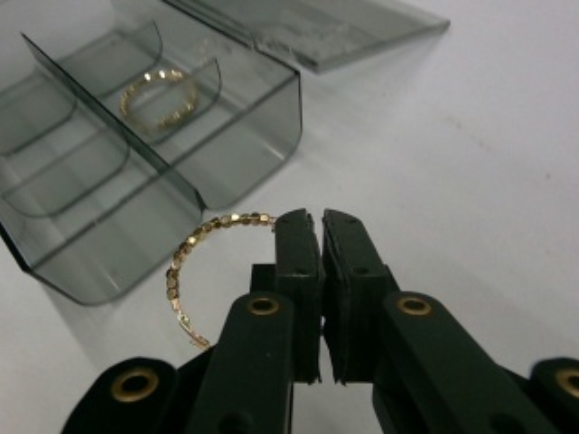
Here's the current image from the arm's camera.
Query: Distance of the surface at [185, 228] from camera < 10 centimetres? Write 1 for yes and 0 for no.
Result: 0
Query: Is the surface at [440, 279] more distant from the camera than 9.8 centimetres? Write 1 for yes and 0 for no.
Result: 1
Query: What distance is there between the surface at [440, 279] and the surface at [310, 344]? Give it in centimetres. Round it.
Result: Just about 9 centimetres.
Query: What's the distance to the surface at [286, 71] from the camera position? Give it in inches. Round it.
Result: The depth is 6 inches.
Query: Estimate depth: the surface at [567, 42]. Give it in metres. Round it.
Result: The camera is 0.22 metres from the surface at [567, 42].
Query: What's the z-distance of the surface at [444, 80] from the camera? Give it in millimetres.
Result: About 213 millimetres.
